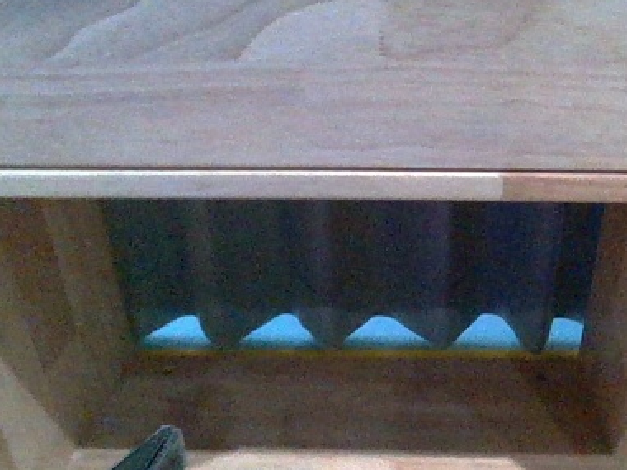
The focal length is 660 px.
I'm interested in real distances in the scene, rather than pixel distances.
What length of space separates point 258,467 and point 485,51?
0.468 metres

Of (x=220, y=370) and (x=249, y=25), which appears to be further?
(x=220, y=370)

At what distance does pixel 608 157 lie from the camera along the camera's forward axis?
1.200 ft

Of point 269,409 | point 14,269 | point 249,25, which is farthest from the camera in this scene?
point 269,409

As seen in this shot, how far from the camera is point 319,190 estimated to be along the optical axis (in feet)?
1.294

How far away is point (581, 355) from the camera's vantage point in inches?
29.69

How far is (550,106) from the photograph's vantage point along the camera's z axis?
1.181 ft

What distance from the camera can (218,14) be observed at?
36.9 cm

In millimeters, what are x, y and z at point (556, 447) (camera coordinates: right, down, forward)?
(248, 217, 631)

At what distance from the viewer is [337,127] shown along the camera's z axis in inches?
14.93

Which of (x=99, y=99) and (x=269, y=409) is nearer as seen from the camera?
(x=99, y=99)

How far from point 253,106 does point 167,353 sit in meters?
0.558

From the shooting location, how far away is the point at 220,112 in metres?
0.388

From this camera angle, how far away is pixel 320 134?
38.3cm

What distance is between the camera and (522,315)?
79.5 centimetres

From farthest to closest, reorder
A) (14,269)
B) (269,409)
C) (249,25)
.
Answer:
(269,409)
(14,269)
(249,25)

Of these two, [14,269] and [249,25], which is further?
[14,269]

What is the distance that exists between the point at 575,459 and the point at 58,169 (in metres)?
0.524

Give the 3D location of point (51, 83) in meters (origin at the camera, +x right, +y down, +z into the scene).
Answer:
(-0.145, -0.084, 0.398)

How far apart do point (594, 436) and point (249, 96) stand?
0.505 m

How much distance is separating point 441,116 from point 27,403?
0.453 m

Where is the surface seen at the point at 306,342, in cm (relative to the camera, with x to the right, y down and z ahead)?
(-0.9, 14.2, 86.5)

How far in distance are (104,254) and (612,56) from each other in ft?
2.041
